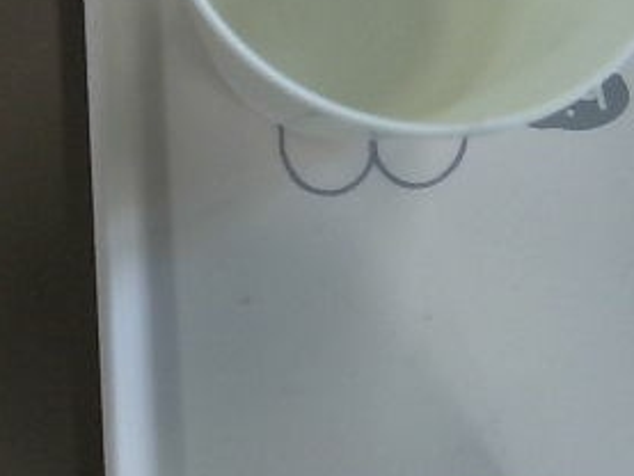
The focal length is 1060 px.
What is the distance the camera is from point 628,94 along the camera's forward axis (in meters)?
0.238

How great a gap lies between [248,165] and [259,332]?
35 mm

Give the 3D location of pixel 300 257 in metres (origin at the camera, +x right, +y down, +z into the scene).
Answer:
(-0.003, 0.004, 0.225)

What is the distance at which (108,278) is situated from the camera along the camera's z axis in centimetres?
21.4

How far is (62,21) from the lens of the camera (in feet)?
0.721

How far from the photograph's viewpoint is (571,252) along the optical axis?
0.235 m

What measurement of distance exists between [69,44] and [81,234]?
0.040 meters

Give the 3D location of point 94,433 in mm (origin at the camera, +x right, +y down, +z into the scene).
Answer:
(-45, 40, 219)

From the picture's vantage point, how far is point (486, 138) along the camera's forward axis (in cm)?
23.3

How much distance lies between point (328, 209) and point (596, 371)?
6.9 cm

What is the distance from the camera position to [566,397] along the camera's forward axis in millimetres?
234

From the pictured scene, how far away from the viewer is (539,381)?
233mm

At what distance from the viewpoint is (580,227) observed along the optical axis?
0.236 m

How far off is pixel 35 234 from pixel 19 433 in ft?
0.132

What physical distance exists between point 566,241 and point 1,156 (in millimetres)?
122

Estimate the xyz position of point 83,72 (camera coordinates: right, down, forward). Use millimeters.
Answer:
(-49, -35, 220)

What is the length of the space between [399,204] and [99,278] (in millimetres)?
65

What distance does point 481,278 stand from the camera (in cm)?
23.2
